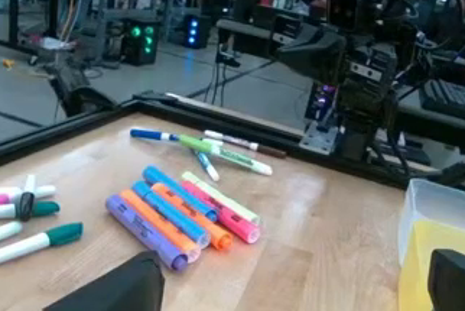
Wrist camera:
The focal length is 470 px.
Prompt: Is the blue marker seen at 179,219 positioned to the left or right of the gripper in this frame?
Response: left

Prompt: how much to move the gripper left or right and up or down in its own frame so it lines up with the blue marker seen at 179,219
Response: left: 3.1 inches; down: 5.0 inches

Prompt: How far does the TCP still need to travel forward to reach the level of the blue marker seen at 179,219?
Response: 12.3 inches

